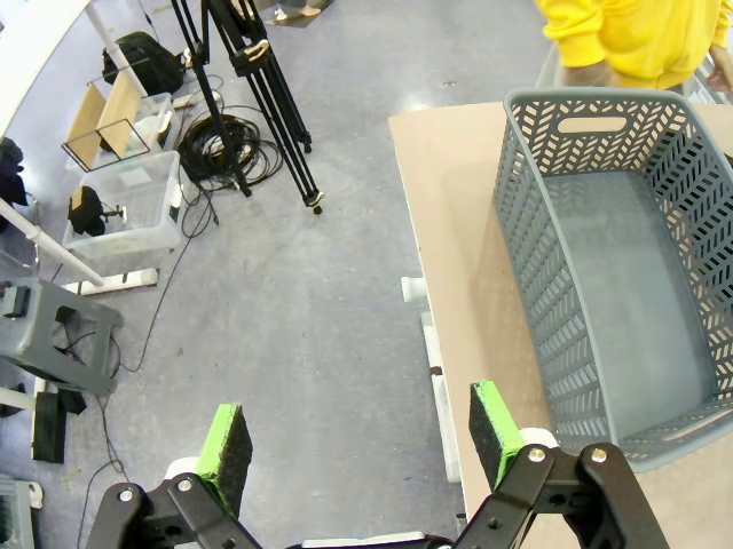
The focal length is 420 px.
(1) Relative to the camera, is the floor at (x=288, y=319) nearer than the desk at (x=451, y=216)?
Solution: no
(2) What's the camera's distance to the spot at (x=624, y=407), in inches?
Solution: Approximately 12.4 inches.
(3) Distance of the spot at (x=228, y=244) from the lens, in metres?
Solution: Roughly 1.468 metres.
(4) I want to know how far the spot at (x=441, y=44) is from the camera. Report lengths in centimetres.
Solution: That's 180.6 centimetres.
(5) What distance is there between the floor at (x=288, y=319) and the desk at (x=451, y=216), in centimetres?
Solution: Around 99.5 centimetres.
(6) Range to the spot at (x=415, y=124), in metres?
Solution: I'd say 0.465 metres.
